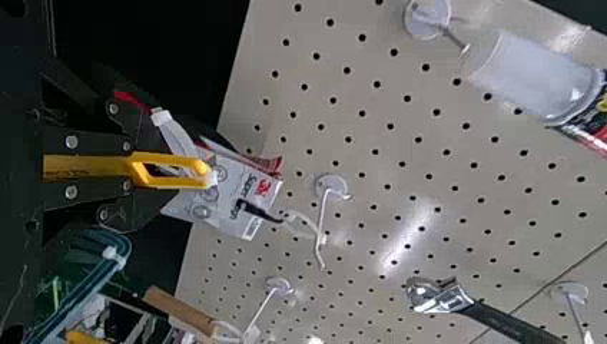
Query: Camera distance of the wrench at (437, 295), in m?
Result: The distance from the camera to the wrench at (437, 295) is 0.255 m.
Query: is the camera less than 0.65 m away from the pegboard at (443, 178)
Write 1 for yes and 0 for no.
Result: 1
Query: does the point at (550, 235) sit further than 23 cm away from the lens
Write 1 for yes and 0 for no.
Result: 1
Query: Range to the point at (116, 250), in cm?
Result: The point at (116, 250) has a depth from the camera of 24.7 cm.
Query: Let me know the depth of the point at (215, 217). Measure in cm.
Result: In this image, the depth of the point at (215, 217) is roughly 27.2 cm.
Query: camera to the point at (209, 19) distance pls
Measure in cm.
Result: Relative to the camera, the point at (209, 19) sits at a depth of 29.1 cm.
